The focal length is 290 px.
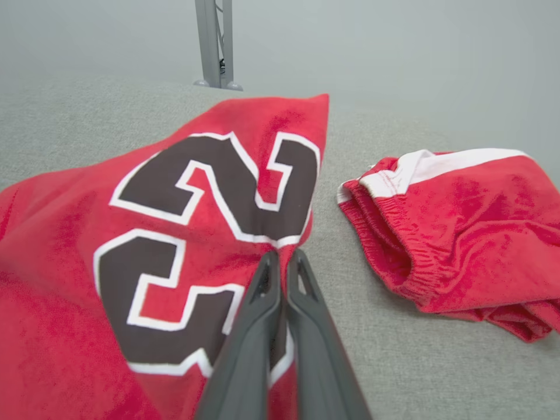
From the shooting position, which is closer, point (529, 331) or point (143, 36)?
point (529, 331)

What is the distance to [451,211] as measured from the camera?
211 mm

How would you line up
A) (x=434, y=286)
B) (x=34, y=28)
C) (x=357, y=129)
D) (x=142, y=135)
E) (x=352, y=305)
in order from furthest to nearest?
1. (x=34, y=28)
2. (x=357, y=129)
3. (x=142, y=135)
4. (x=352, y=305)
5. (x=434, y=286)

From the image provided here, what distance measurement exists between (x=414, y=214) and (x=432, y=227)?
1.5 centimetres

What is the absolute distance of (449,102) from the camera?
2.133 ft

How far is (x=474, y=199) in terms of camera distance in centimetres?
20.7

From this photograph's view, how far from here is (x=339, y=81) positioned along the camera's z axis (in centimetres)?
65.1

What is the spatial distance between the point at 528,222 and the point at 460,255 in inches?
2.55

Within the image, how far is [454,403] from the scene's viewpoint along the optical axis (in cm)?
16.4

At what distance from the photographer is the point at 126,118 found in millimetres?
319

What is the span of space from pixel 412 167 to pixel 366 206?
46 millimetres

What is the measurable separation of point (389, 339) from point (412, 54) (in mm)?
607

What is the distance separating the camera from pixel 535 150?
692 millimetres

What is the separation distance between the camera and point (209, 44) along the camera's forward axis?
0.624 m

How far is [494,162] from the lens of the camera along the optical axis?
228mm

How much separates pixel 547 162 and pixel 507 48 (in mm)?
330

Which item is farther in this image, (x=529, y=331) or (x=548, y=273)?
(x=529, y=331)

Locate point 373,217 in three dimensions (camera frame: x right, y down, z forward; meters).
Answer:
(0.070, 0.006, 0.218)

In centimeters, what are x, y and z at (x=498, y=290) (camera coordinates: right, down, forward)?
(13.5, 5.0, 17.2)

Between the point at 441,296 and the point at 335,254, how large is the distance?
2.96 inches

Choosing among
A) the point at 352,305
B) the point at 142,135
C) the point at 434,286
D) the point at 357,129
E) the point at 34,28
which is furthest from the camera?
the point at 34,28

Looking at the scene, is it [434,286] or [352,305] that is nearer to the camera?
[434,286]

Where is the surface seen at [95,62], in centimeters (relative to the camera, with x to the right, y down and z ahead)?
(-41.2, -33.1, 65.9)
